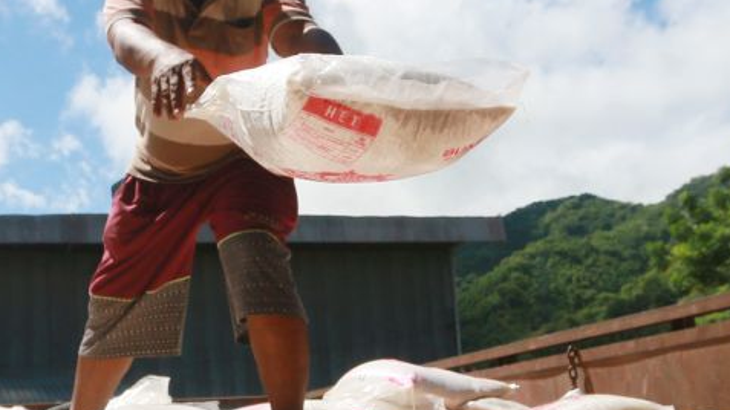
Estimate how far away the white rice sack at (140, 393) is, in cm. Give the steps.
Opposite edges: (108, 403), (172, 399)
True size ≈ 20.8 cm
Apparent size = √((172 − 108)² + (403 − 399)²) = 64 px
Focal length ≈ 1080 px
Distance = focal length × true size ÷ apparent size = 1080 × 20.8 ÷ 64 = 351.0 cm
